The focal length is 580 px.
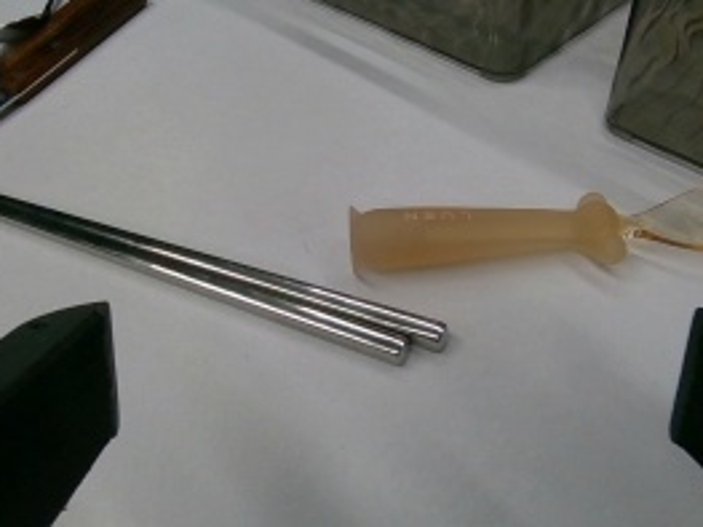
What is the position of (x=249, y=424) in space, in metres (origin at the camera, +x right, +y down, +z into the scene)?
(-0.027, 0.043, 0.152)

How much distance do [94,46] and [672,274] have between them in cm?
28.1

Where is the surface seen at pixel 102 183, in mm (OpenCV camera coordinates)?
(-97, -31, 224)

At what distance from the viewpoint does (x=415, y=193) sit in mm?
201

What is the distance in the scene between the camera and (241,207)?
0.21 m

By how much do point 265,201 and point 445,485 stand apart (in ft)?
0.38

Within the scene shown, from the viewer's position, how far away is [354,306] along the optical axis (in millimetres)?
172

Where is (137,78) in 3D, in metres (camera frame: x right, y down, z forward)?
(-0.101, -0.087, 0.271)

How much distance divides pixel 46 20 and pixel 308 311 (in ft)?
0.76

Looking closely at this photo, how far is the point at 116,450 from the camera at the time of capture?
5.92 inches

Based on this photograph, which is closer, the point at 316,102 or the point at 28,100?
the point at 316,102

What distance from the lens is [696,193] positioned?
18.7 cm

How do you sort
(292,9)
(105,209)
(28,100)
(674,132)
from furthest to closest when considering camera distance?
(292,9) > (28,100) > (105,209) > (674,132)

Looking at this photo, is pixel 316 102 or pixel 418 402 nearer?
pixel 418 402

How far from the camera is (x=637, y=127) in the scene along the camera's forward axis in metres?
0.20

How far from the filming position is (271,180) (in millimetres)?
214

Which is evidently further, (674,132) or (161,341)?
(674,132)

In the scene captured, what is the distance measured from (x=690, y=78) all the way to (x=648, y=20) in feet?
0.07

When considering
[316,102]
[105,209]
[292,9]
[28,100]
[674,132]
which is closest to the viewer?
[674,132]

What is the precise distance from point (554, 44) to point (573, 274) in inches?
4.57

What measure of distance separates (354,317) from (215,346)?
0.04m

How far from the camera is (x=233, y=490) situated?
0.461 feet

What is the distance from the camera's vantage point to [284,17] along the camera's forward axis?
293 mm
